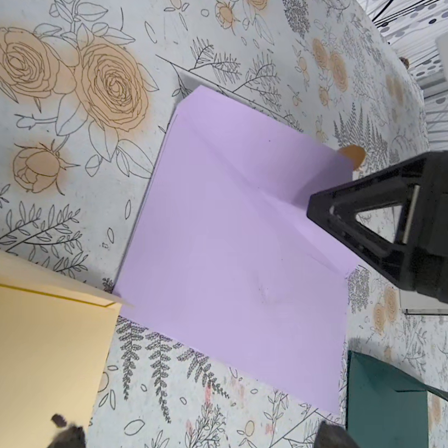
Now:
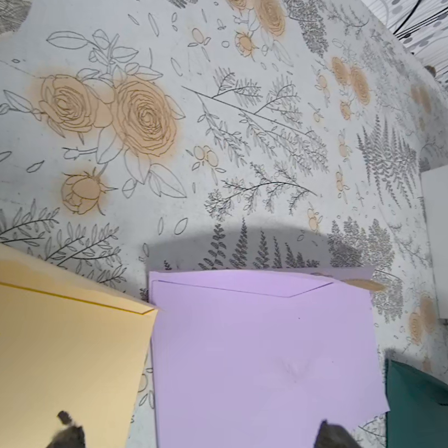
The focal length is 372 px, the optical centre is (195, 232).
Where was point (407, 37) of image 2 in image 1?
[384, 25]
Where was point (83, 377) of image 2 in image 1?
[34, 377]
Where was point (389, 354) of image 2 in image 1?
[353, 345]
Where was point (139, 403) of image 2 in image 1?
[98, 404]
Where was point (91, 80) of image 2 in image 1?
[52, 38]
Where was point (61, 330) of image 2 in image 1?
[10, 325]
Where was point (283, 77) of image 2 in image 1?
[263, 55]
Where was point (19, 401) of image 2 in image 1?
out of view
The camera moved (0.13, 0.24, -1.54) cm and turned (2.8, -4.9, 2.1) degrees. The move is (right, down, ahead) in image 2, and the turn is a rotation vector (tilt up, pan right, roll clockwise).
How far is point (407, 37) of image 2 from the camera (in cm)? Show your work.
Match in image 1: (384, 25)
Lens distortion: small, but non-square pixels can throw off triangulation
Depth ~ 55.6 cm
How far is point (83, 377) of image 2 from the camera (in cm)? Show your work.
Match in image 1: (34, 377)
Lens distortion: small, but non-square pixels can throw off triangulation
Depth ~ 15.2 cm
